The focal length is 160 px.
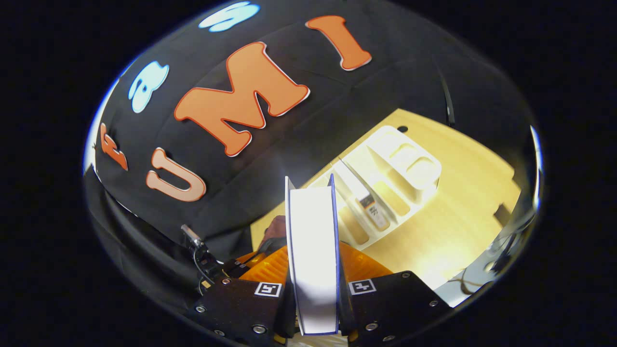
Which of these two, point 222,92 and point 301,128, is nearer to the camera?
point 222,92

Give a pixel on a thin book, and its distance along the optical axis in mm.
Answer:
(366,202), 320 mm

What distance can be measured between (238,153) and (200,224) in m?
0.511

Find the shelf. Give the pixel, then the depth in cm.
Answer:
(409, 161), 36.8 cm

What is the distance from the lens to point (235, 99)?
359mm

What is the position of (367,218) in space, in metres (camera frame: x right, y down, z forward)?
(0.201, 0.162, 0.495)

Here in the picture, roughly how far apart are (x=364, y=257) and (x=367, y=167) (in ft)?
1.463

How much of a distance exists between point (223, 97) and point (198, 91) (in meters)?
0.092

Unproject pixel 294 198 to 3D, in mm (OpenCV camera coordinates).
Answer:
(-11, 18, 115)

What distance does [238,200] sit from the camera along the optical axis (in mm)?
657

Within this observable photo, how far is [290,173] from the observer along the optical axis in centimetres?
67.7

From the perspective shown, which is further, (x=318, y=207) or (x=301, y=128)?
(x=301, y=128)

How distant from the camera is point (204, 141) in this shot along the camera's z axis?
41.2 centimetres

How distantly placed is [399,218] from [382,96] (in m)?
0.571

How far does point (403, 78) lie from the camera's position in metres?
0.484

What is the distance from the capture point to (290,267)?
0.294ft

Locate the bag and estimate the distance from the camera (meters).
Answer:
(276, 226), 0.581 meters

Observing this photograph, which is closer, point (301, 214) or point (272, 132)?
point (301, 214)

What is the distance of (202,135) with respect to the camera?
0.394 meters

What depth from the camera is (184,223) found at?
57.5 centimetres
